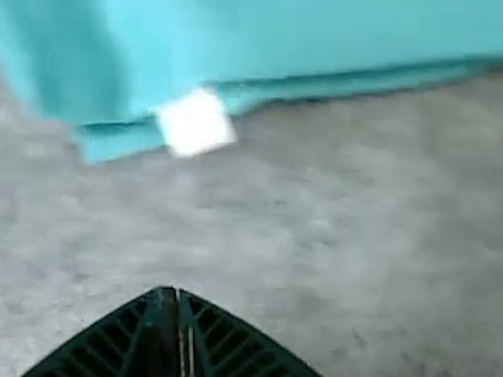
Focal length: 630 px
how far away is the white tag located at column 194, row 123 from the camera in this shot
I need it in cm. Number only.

15

